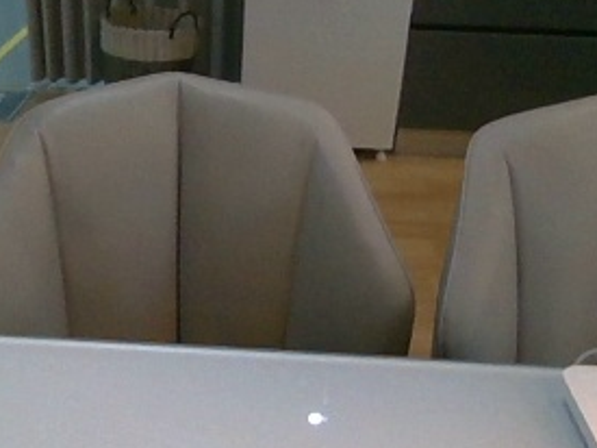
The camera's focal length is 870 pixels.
Can you tell how much farther the camera is from the surface at column 561, row 320 than from the surface at column 522, row 403? Tell me briefly. Answer: Close to 175 mm.
I'd like the distance from the camera to the surface at column 235, row 107. Tell me briefly. Answer: 895 mm or so.
Let me know whether the surface at column 305, row 207 is farther from the camera than 2000 mm. Yes or no? Answer: No.
